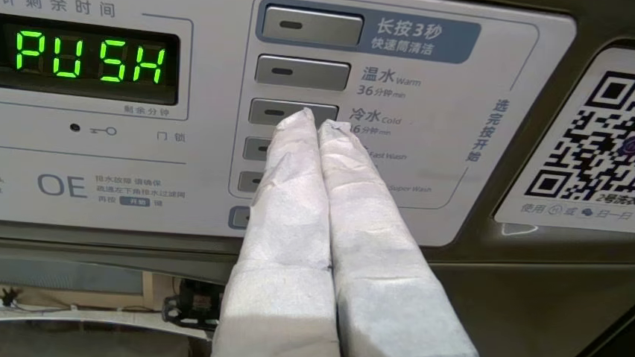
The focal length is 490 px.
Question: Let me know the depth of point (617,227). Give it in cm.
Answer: 22.8 cm

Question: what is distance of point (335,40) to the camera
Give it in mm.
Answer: 136 mm

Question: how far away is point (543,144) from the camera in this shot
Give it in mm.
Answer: 186 mm

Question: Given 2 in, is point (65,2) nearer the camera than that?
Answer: No

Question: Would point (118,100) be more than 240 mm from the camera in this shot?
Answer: No

